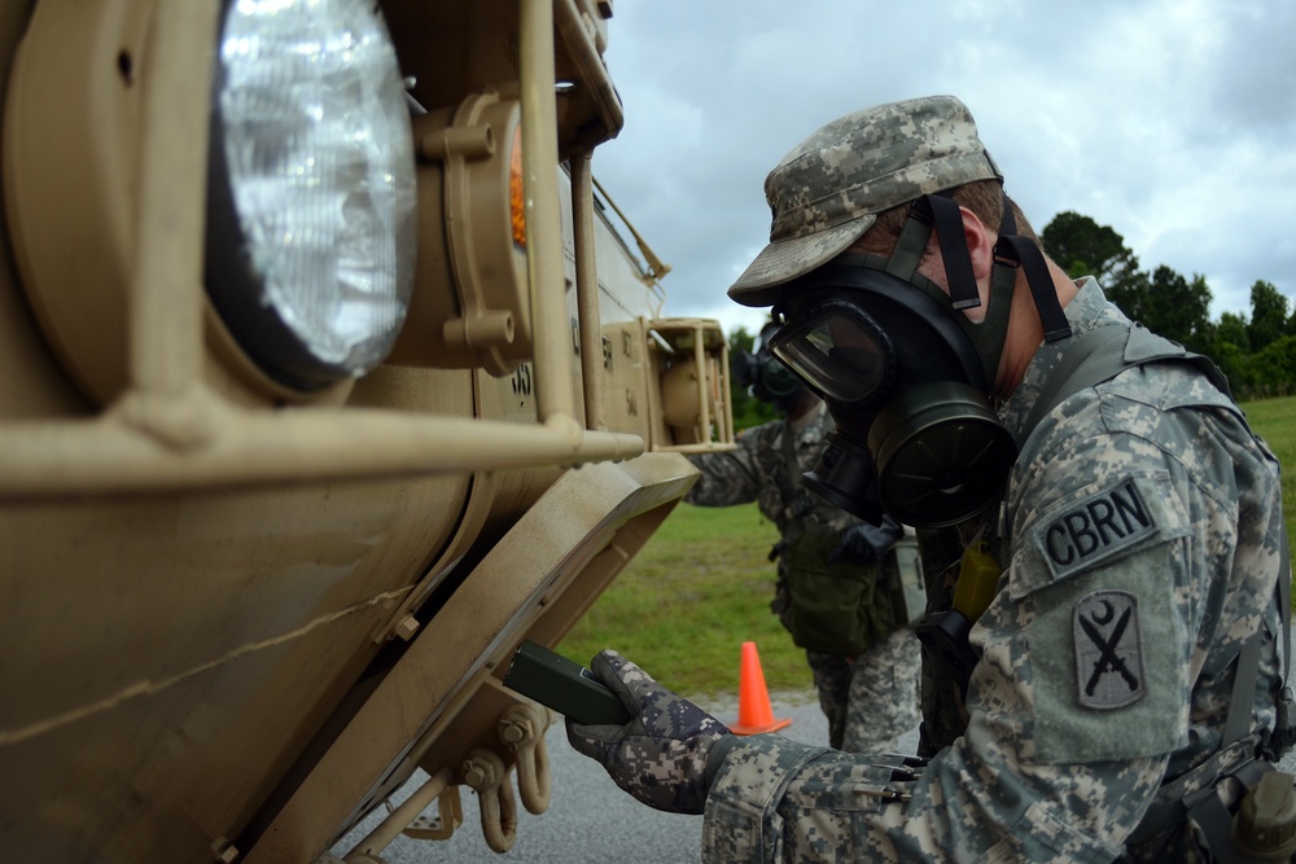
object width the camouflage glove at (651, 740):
0.09 metres
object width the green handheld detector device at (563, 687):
0.04 metres
